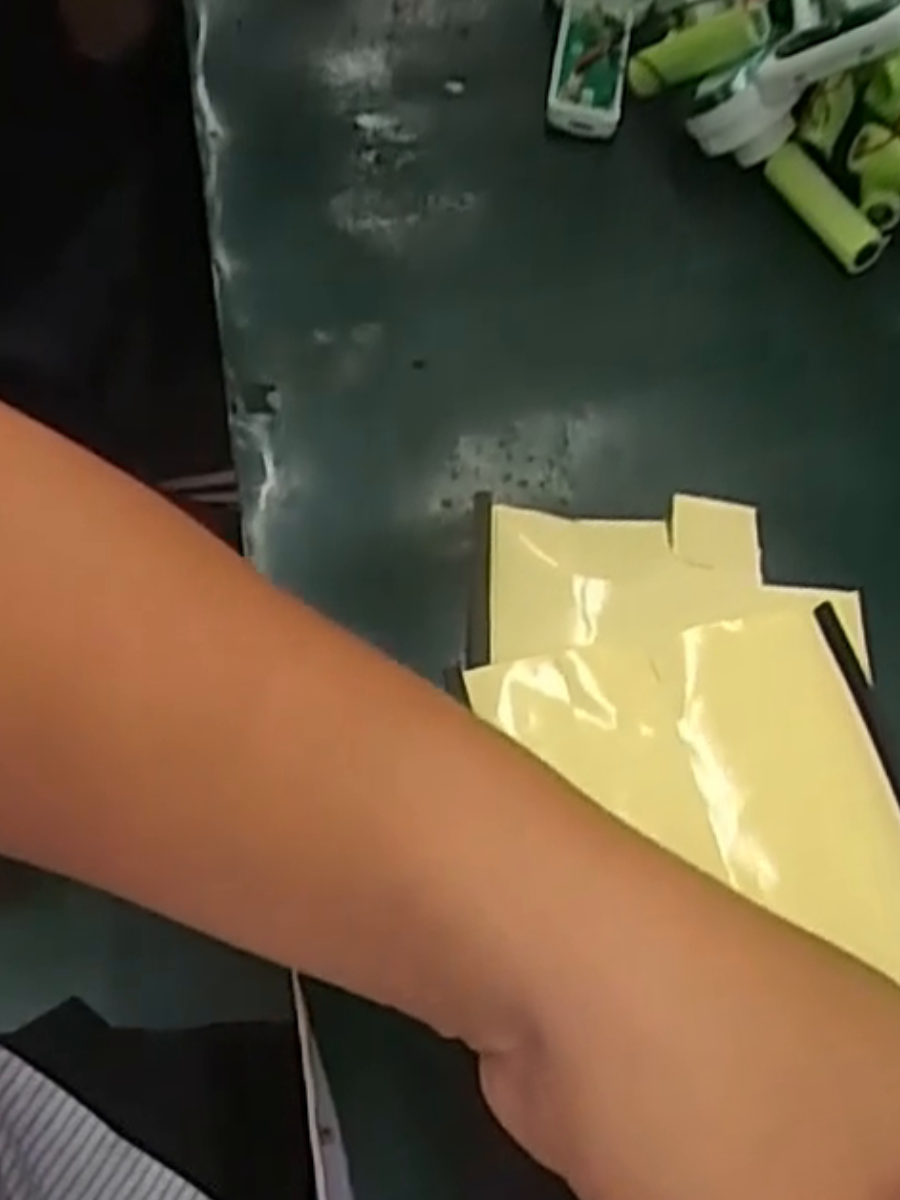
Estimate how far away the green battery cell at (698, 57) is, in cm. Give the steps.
Endpoints: (628, 81), (768, 22)
True size ≈ 5.1 cm
Apparent size = √((768 - 628)² + (81 - 22)²) = 152 px
Focal length ≈ 1250 px
Distance = focal length · true size / apparent size = 1250 · 5.1 / 152 = 41.9 cm
